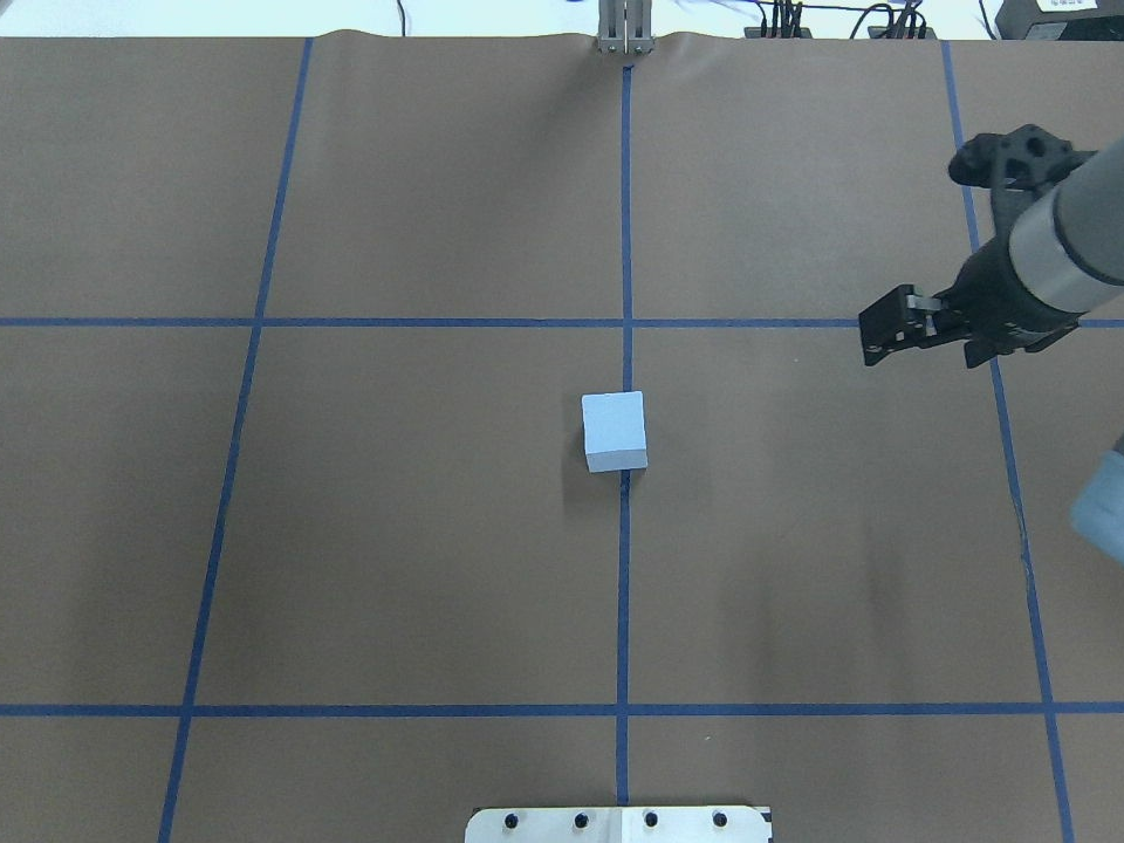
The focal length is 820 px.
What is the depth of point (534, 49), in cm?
103.0
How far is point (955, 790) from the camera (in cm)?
73.6
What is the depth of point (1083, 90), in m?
1.022
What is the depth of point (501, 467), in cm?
84.2
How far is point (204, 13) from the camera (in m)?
1.193
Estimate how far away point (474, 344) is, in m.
0.890
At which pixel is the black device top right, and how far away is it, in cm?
(1018, 20), 115.0 cm
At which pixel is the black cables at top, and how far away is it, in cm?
(778, 20), 113.1 cm
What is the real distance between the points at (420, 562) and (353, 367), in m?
0.233
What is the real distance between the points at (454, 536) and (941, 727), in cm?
49.6
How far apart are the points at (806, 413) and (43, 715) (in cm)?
78.0
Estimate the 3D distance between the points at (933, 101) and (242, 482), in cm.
91.2
